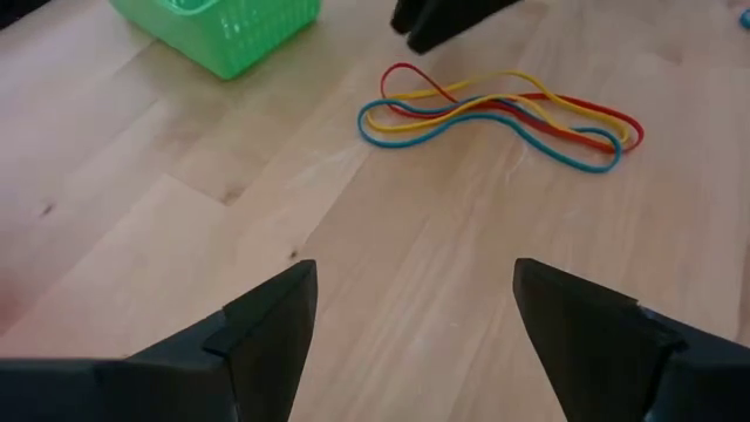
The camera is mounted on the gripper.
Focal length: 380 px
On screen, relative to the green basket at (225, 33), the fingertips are lower.
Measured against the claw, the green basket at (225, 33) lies left.
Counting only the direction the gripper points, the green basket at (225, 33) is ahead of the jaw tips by 14 cm.
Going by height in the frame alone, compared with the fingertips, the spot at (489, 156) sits higher.
